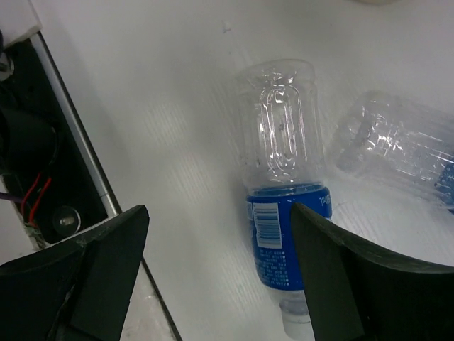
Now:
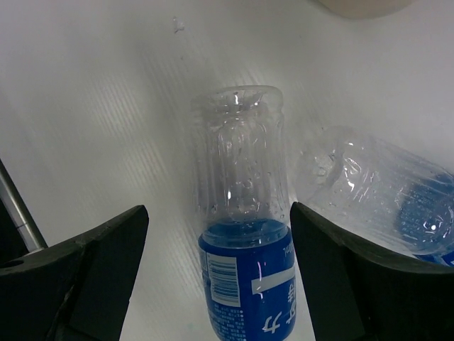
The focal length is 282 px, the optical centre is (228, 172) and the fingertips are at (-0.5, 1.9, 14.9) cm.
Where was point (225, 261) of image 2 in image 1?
[268, 207]
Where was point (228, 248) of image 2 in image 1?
[271, 196]
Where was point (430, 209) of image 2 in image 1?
out of view
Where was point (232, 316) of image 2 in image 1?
[275, 258]
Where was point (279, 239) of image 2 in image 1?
[316, 190]
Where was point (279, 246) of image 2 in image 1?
[316, 196]
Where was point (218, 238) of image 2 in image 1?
[262, 189]
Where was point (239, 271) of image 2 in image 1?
[280, 215]
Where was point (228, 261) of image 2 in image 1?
[271, 207]
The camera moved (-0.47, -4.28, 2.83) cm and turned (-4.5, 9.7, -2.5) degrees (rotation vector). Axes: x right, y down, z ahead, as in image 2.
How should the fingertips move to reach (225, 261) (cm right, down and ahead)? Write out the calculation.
Match in image 1: (268, 207)
Lens distortion: small
Corrected for the turn = (268, 207) rotated by (4.5, -9.7, 2.5) degrees = (219, 185)
Disparity in y = 185 - 261 = -76 px
Pixels from centre = 185 - 172 = 13 px
Depth = (focal length · move down - pixels from centre · move ahead) / disparity = (282 · (-4.28) - 13 · 2.83) / (-76) = (-1206.96 - 36.79) / (-76) = -1243.75 / (-76) = 16.4 cm
Right of the camera = (x - centre x) · depth / focal length = (225 - 228) · 16.4 / 282 = -0.2 cm
Down from the camera = (y - centre y) · depth / focal length = (261 - 172) · 16.4 / 282 = 5.2 cm
From the fingertips = (right, down, depth) - fingertips = (-0.2, 5.2, 16.4) - (-0.5, 1.9, 14.9) = (0.3, 3.3, 1.5) cm
Between the fingers? no
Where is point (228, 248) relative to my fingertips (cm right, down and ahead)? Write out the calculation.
Match in image 1: (271, 196)
Lens distortion: small
Corrected for the turn = (271, 196) rotated by (4.5, -9.7, 2.5) degrees = (222, 174)
Disparity in y = 174 - 248 = -74 px
Pixels from centre = 174 - 172 = 2 px
Depth = (focal length · move down - pixels from centre · move ahead) / disparity = (282 · (-4.28) - 2 · 2.83) / (-74) = (-1206.96 - 5.66) / (-74) = -1212.62 / (-74) = 16.4 cm
Right of the camera = (x - centre x) · depth / focal length = (228 - 228) · 16.4 / 282 = 0.0 cm
Down from the camera = (y - centre y) · depth / focal length = (248 - 172) · 16.4 / 282 = 4.4 cm
From the fingertips = (right, down, depth) - fingertips = (0.0, 4.4, 16.4) - (-0.5, 1.9, 14.9) = (0.5, 2.5, 1.5) cm
Between the fingers? no
